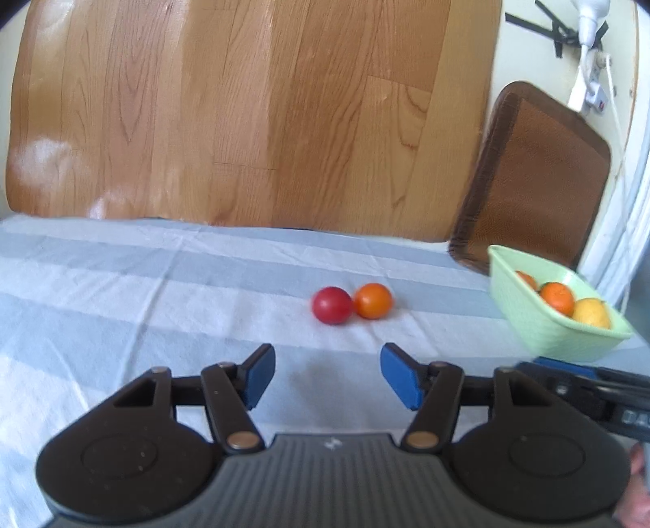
For the red tomato near 332,307 to end up at the pale green bowl near 549,334, does it shift right or left?
Answer:
Right
Horizontal direction for moving the pale green bowl near 549,334 to the striped blue-grey cloth near 100,303? (left/right)
Answer:
Left
Getting the orange tomato near 373,299 to the striped blue-grey cloth near 100,303 means moving it which way on screen, right or left?
Answer:
Left
Based on the photo, is the red tomato near 332,307 too wide to grip with fingers that open to 40 mm?
Answer:
No
